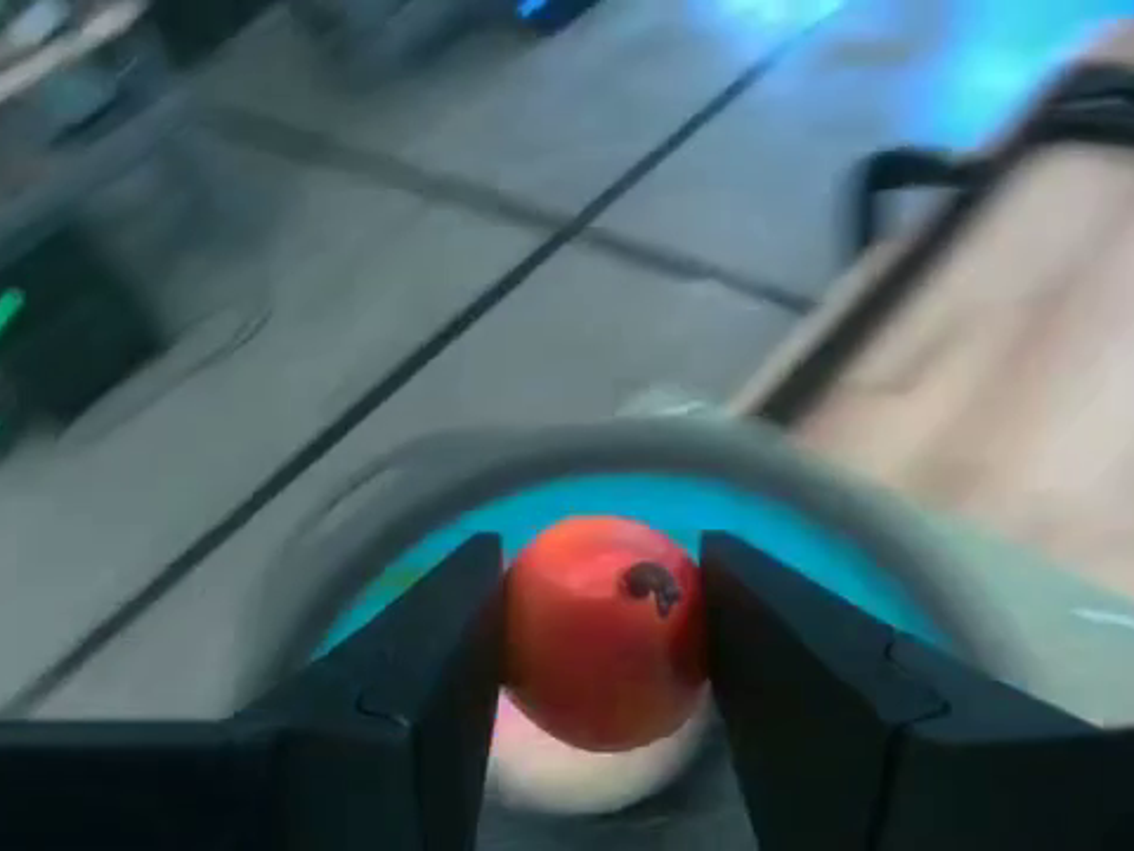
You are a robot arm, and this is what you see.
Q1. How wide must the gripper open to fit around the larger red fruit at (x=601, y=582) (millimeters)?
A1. Measured across, the larger red fruit at (x=601, y=582) comes to 24 mm.

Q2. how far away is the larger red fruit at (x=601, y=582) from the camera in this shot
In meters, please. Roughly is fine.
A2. Seen from the camera, the larger red fruit at (x=601, y=582) lies at a depth of 0.09 m.

